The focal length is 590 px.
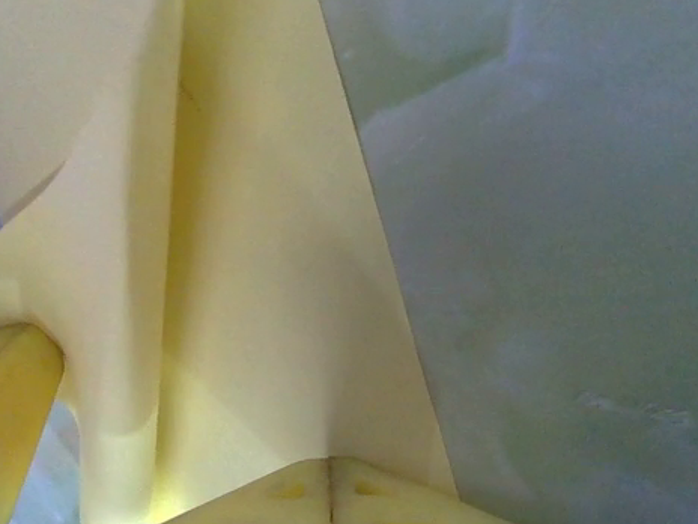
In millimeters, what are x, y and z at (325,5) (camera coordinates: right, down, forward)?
(-3, -28, 63)

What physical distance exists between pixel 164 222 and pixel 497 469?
5.9 cm

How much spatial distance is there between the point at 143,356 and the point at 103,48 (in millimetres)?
53

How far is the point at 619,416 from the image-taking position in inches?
2.45

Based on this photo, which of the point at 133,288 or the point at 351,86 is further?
the point at 133,288

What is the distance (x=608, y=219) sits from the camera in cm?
5.5

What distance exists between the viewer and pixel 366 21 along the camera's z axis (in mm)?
61

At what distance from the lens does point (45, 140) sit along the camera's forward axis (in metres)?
0.107

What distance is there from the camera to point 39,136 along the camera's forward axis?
107 millimetres

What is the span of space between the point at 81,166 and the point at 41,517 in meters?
0.169

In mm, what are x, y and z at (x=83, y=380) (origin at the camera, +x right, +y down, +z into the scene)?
(-54, 24, 117)

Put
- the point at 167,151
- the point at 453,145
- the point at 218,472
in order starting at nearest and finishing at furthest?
the point at 453,145 → the point at 167,151 → the point at 218,472

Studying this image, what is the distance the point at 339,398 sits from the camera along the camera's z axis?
0.087 meters

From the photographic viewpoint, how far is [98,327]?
10.6cm

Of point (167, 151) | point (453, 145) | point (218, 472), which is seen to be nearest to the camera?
point (453, 145)

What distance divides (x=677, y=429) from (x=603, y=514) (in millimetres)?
15

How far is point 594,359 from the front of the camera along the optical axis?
6.1 centimetres

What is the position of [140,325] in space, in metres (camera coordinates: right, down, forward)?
(-0.036, 0.011, 0.101)

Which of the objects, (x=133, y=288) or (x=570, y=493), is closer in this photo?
(x=570, y=493)

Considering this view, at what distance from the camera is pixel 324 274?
0.258 feet

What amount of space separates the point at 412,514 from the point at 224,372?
4.3cm

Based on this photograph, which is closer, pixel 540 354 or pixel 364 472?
pixel 540 354
